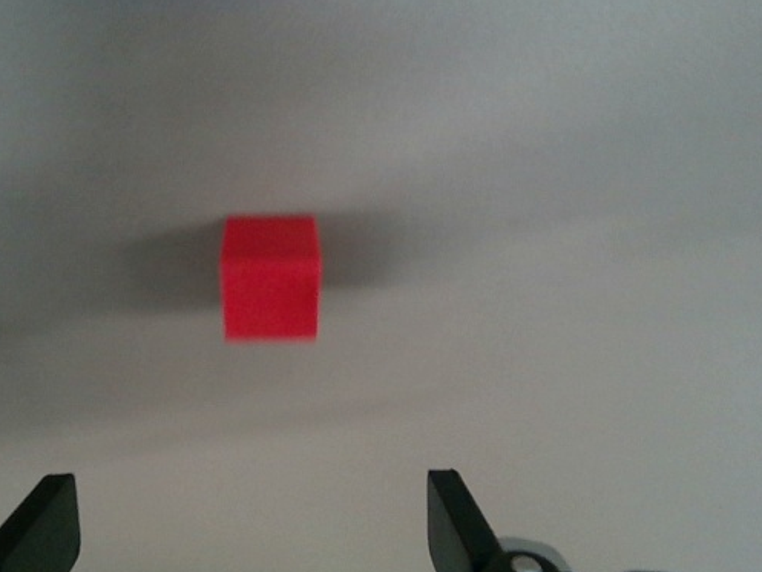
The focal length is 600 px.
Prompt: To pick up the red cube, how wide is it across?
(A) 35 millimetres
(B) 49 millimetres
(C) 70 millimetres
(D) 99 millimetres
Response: A

